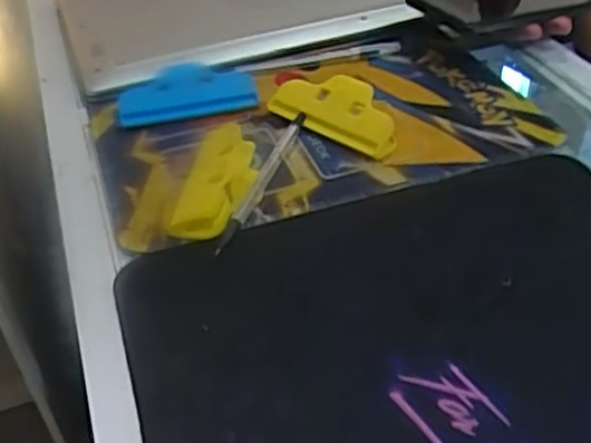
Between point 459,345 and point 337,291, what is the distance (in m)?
0.071

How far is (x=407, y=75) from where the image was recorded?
576mm

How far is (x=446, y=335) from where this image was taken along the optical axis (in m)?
0.359

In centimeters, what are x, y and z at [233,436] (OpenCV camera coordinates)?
(-2.7, 9.4, 31.9)

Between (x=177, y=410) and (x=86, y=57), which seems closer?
(x=177, y=410)

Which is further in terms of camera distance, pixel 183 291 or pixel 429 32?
pixel 429 32

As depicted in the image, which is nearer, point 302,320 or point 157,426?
point 157,426

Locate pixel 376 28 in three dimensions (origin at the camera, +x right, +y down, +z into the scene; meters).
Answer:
(0.069, -0.165, 0.617)

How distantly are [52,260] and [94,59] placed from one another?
71.0cm

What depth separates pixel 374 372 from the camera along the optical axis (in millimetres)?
344

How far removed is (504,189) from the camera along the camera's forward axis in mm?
451

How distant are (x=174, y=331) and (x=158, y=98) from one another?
231mm

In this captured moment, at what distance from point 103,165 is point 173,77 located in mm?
92

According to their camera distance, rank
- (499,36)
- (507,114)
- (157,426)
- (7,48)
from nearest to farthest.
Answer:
(157,426) → (507,114) → (499,36) → (7,48)

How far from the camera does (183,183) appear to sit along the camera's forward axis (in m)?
0.474

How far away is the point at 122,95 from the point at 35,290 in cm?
76.0

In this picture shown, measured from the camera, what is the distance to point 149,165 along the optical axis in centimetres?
50.0

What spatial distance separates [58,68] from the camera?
1.972 ft

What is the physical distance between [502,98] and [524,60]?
7.7cm

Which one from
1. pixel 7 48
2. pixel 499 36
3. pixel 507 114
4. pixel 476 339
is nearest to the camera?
pixel 476 339

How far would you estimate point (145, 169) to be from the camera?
0.493 meters

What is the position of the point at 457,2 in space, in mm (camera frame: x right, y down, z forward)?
(145, -195, 643)

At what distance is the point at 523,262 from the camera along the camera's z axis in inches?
15.57
